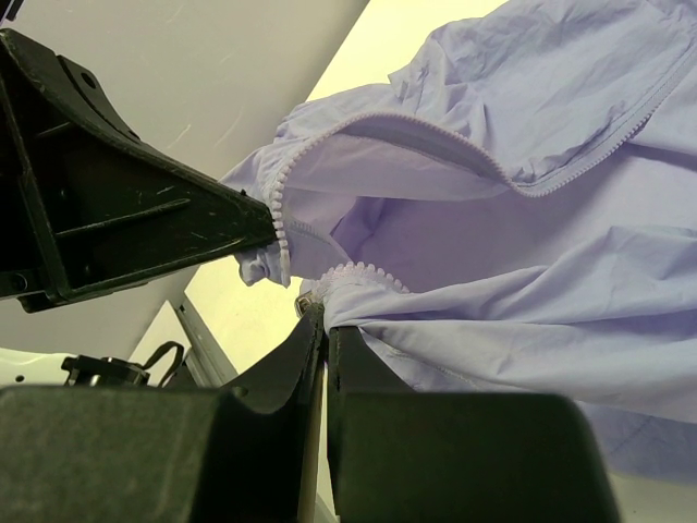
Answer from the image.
Of the two, the surface at (380, 130) and the surface at (230, 162), the one nearest the camera is the surface at (380, 130).
From the lens, the surface at (130, 315) is about 74.1 cm away.
The camera's distance to the surface at (244, 136) comes out to 75.4 cm.
The surface at (70, 199) sits 16.3 cm from the camera.
Between the surface at (330, 113) and the surface at (563, 194), the one that lies farther from the camera is the surface at (330, 113).
